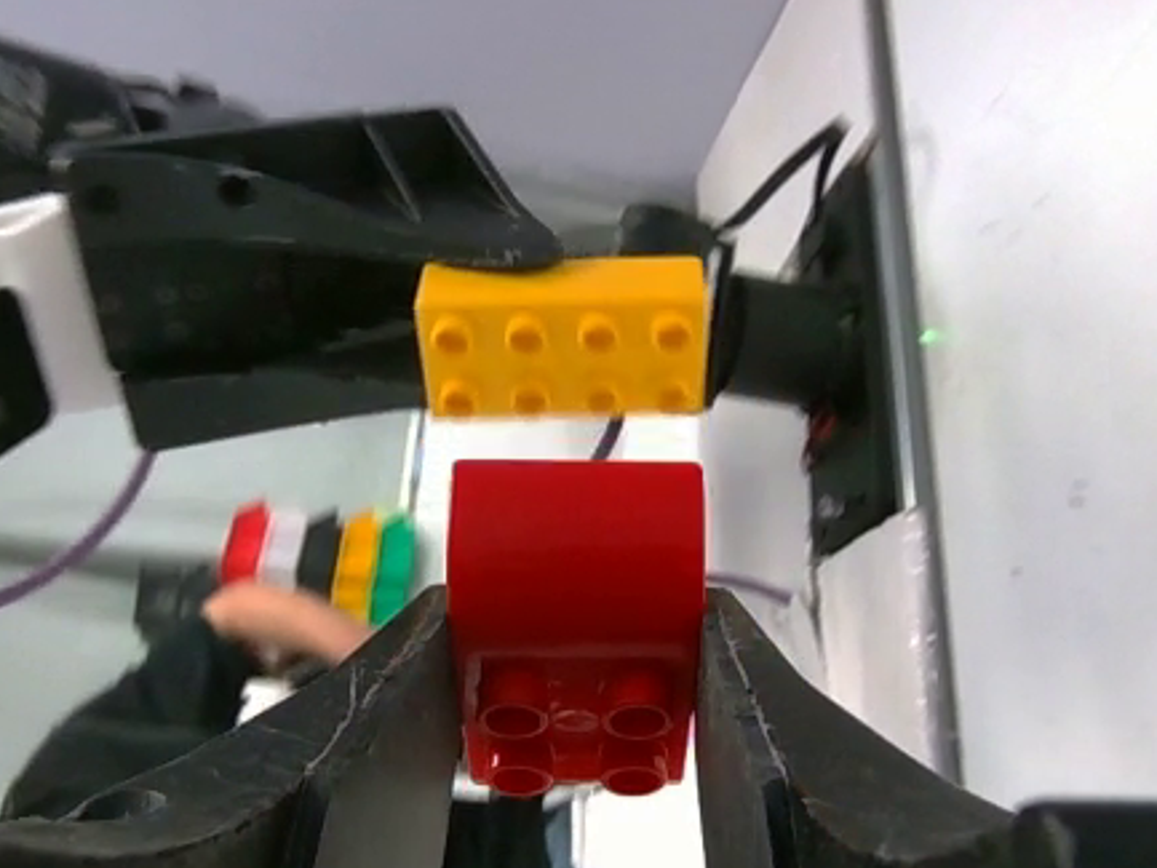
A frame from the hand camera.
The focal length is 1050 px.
Please work out how wide the yellow lego located at (586,335) is.
A: 8 millimeters B: 33 millimeters C: 17 millimeters
B
What would a ruler say the yellow lego located at (586,335) is, lengthwise?
A: 39 millimeters B: 24 millimeters C: 102 millimeters D: 63 millimeters
D
Please report the distance between the lens and the red lego located at (575,559).
A: 233 millimeters B: 429 millimeters C: 127 millimeters
C
